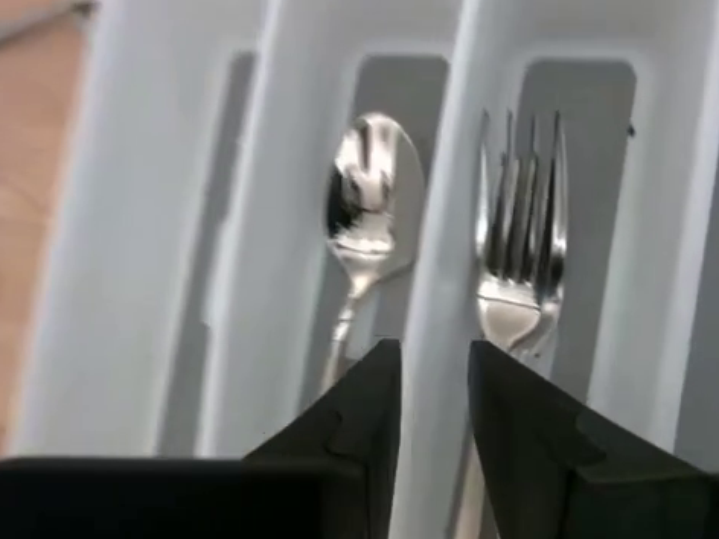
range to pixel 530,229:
13.7 centimetres.
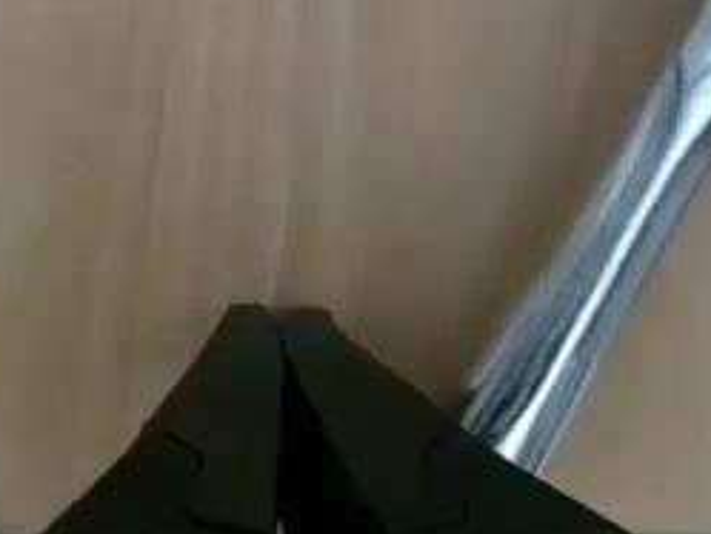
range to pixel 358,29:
9.5 centimetres.
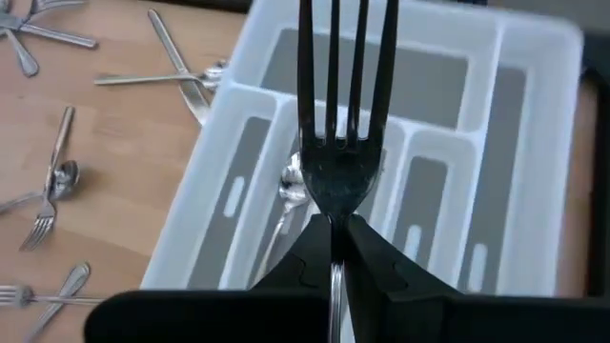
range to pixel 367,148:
10.5 centimetres.
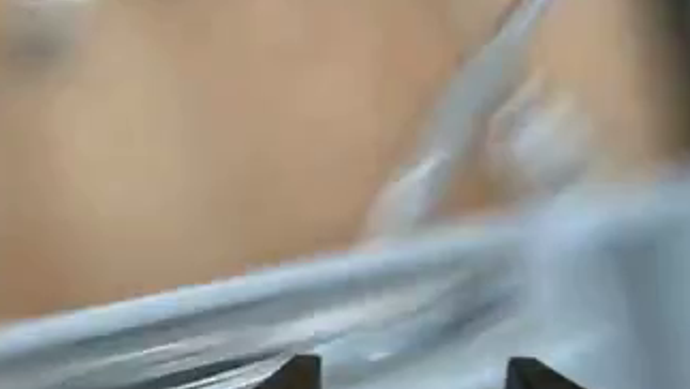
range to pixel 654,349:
32.9 centimetres.
